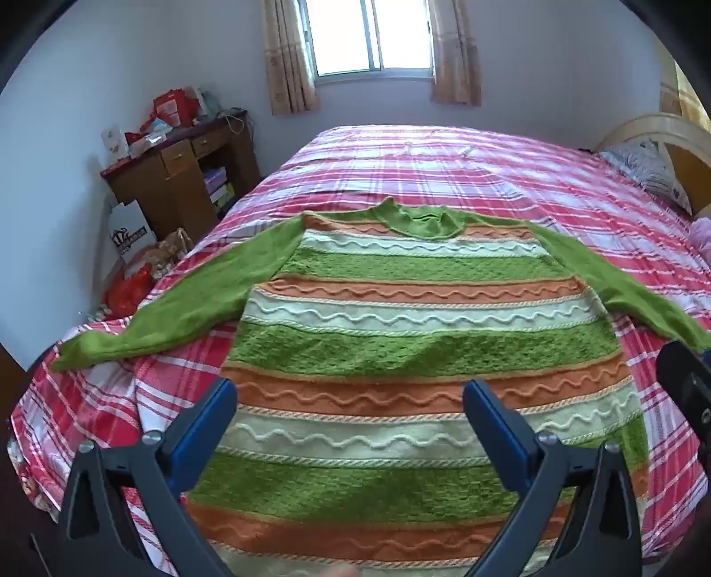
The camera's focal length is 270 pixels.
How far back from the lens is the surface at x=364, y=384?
0.206 meters
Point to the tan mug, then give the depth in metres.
Can't see any tan mug
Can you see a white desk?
No
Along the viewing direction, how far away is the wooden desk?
1.307 meters
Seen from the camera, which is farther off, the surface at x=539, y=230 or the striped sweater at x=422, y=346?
The surface at x=539, y=230
